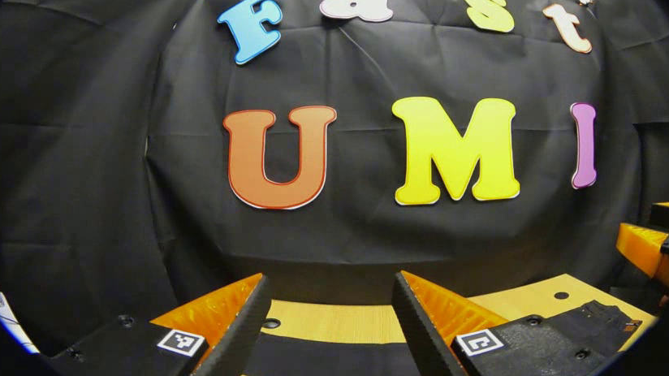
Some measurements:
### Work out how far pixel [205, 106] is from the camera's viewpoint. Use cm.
68.5 centimetres.

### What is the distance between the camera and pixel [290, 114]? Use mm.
654 millimetres.

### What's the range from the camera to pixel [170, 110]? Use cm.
66.6 centimetres.

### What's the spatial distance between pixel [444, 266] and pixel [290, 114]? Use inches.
24.3 inches.

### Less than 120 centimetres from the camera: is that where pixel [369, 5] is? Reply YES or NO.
YES.

